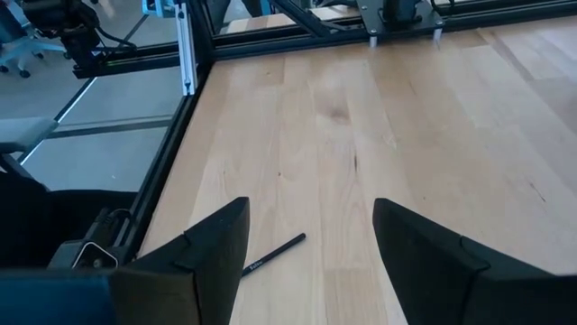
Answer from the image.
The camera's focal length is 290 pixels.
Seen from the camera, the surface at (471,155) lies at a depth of 31.8 cm.
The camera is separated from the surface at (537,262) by 23.6 cm.
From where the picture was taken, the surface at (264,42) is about 54.4 cm away.
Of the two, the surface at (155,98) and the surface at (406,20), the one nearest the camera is the surface at (406,20).
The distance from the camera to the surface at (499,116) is 35.0 cm.
